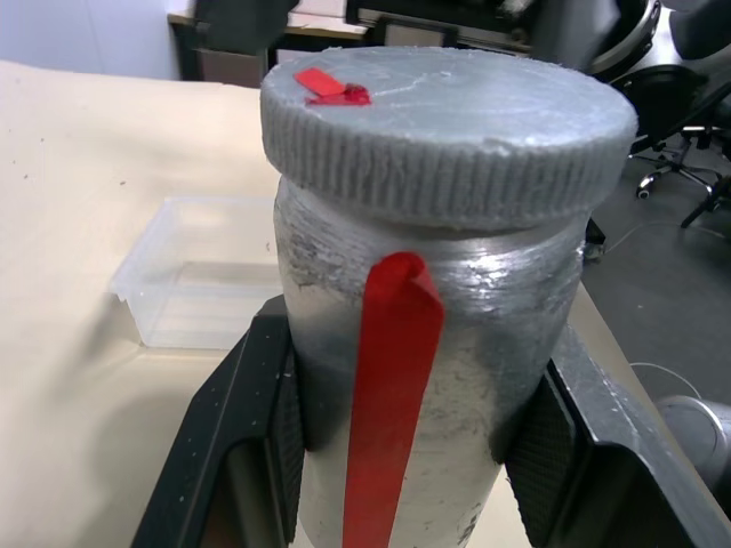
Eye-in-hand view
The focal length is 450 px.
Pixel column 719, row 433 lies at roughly 34.0 cm from the camera.
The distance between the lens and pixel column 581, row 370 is 6.6 cm.
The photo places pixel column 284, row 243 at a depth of 6.3 cm.
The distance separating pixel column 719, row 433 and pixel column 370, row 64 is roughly 41.3 cm.
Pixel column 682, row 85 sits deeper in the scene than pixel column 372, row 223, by 20.7 cm.
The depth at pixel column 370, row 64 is 7.1 cm.
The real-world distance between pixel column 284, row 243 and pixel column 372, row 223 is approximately 1.4 cm.
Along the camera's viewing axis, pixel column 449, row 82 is 6.6 cm out.
